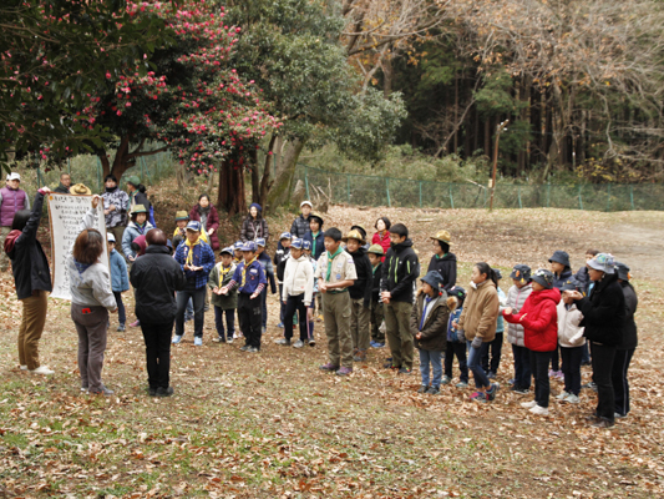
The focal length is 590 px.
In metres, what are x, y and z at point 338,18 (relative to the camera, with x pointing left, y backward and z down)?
(-0.19, -18.49, -7.21)

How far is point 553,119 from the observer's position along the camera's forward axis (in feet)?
138

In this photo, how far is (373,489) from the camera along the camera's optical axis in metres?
5.16

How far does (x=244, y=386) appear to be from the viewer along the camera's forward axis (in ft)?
23.8

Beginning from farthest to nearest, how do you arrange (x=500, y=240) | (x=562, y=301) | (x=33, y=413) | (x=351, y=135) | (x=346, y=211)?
1. (x=346, y=211)
2. (x=500, y=240)
3. (x=351, y=135)
4. (x=562, y=301)
5. (x=33, y=413)

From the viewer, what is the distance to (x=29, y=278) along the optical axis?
641cm

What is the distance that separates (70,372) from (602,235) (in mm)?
23657

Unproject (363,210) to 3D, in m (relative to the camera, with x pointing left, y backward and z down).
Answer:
(-1.66, -31.66, -2.10)

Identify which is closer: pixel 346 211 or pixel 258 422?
pixel 258 422

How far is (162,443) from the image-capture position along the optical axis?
215 inches

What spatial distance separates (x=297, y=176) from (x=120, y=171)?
14.7 metres

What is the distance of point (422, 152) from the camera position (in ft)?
156

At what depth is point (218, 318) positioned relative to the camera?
9212 millimetres

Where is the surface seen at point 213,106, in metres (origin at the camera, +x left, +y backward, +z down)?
(3.04, -15.14, -3.66)

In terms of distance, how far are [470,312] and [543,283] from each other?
938 mm

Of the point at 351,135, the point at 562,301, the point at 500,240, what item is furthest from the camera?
the point at 500,240

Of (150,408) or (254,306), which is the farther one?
(254,306)

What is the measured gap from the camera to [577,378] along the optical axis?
7.87 metres

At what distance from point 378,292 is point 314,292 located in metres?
1.07

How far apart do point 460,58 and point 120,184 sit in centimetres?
2963

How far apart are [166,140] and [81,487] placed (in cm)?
1147

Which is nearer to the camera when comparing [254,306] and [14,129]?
[14,129]

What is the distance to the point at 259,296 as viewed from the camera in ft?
29.6
